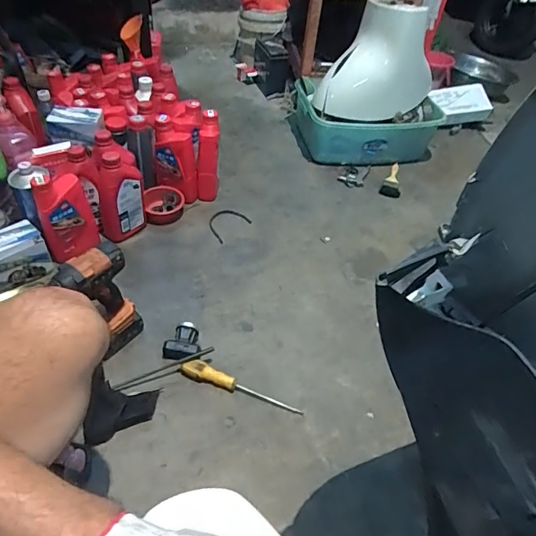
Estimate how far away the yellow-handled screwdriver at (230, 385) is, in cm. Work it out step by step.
Edges: (189, 360), (300, 415)
Physical size across the view: about 23.9 cm
Size in pixels = sqrt((300 - 189)^2 + (415 - 360)^2) = 124 px
Focal length: about 430 px
Distance = focal length * physical size / size in pixels = 430 * 23.9 / 124 = 82.9 cm
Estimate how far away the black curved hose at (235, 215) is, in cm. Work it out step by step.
Edges: (213, 236), (243, 214)
Physical size across the view: about 10.2 cm
Size in pixels = sqrt((243 - 213)^2 + (236 - 214)^2) = 37 px
Distance = focal length * physical size / size in pixels = 430 * 10.2 / 37 = 118.5 cm
